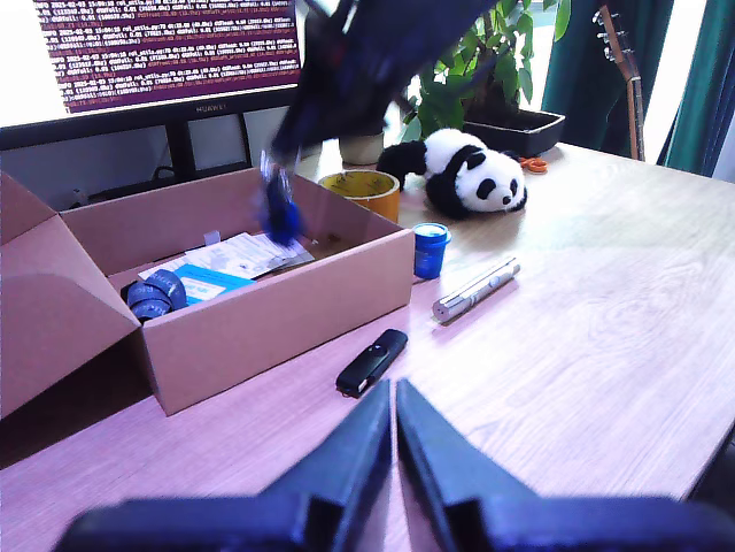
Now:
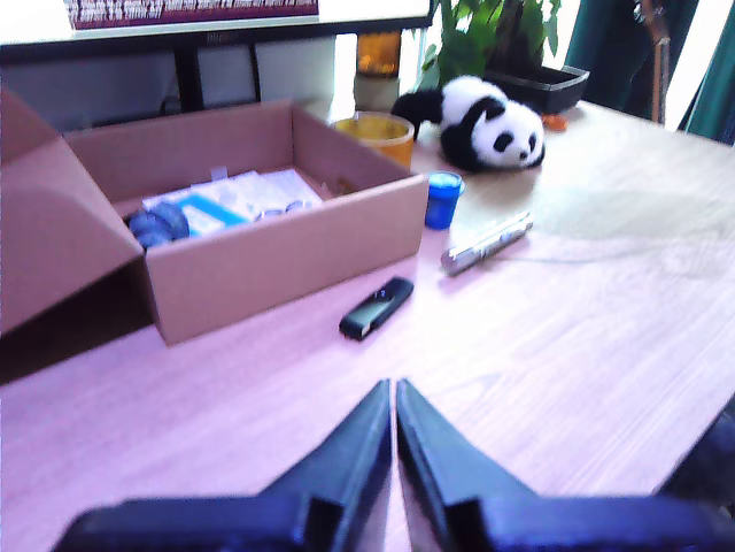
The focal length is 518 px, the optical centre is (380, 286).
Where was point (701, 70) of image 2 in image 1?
[674, 103]
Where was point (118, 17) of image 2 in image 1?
[111, 93]
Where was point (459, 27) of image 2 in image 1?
[437, 80]
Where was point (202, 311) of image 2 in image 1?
[200, 378]
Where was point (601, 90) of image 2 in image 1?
[578, 130]
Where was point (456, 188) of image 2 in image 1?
[443, 236]
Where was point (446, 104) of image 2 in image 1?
[428, 155]
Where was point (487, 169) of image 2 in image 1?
[473, 215]
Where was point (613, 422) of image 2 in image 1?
[614, 464]
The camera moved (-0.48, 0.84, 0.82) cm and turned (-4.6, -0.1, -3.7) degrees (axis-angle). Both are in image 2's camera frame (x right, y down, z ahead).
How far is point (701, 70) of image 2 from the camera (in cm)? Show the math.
In image 1: (674, 103)
Lens distortion: small
Corrected for the turn = (674, 103) rotated by (4.6, 0.1, 3.7) degrees = (697, 75)
Disparity in y = 75 - 70 = 5 px, too small to triangulate
Depth by eye ~ 137.9 cm
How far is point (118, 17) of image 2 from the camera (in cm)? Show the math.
In image 1: (111, 93)
Lens distortion: small
Corrected for the turn = (111, 93) rotated by (4.6, 0.1, 3.7) degrees = (117, 26)
Disparity in y = 26 - 17 = 9 px, too small to triangulate
Depth by eye ~ 43.7 cm
